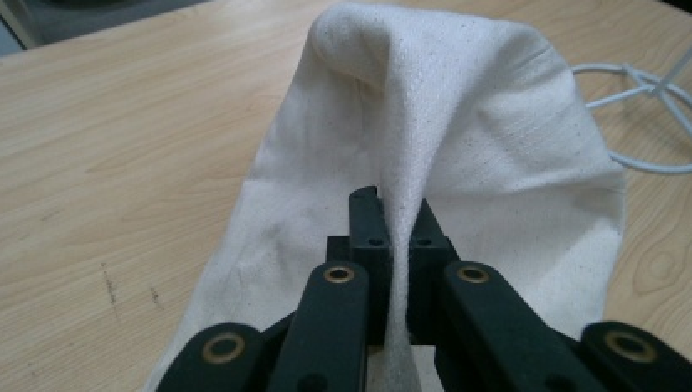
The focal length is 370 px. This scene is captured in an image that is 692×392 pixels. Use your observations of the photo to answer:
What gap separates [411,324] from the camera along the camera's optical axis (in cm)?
8.3

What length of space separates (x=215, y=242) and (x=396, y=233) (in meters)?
0.17

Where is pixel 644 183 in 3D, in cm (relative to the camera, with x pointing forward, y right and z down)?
(27.4, 22.6, -1.0)

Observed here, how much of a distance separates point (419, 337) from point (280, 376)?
0.144 ft

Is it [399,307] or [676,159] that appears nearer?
[399,307]

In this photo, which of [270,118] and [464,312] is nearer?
[464,312]

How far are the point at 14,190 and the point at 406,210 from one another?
0.942 feet

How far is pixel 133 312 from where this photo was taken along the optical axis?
20.3 cm

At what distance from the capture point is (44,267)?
8.48 inches

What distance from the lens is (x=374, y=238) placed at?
85 millimetres

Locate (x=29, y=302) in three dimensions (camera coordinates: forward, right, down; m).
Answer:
(0.203, -0.179, 0.060)

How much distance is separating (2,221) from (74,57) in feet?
0.59

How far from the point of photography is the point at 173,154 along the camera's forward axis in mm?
271

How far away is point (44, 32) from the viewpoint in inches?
53.18

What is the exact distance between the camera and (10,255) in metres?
0.22

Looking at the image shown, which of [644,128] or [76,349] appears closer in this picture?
[76,349]

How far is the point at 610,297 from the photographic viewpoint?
0.22m

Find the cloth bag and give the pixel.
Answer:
(458, 138)
